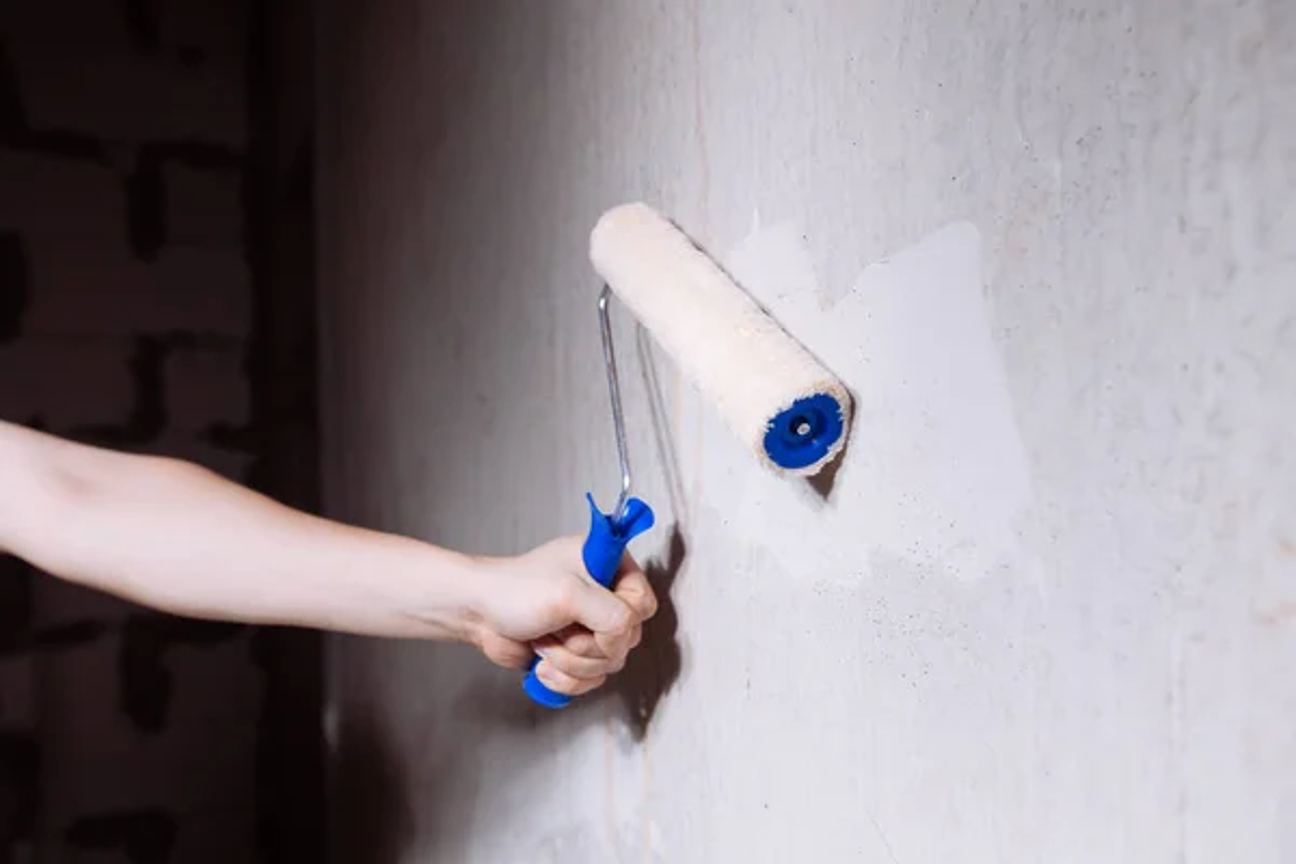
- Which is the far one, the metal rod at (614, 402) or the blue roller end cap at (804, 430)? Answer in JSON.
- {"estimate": "metal rod"}
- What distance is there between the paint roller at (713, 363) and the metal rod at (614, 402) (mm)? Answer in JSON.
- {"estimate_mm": 165}
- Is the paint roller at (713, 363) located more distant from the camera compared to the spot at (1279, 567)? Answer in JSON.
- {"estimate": true}
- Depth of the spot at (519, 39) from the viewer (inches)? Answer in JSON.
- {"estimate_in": 48.8}
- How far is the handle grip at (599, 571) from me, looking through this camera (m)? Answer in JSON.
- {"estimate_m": 1.023}
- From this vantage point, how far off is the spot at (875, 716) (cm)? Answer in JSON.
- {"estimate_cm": 90.4}
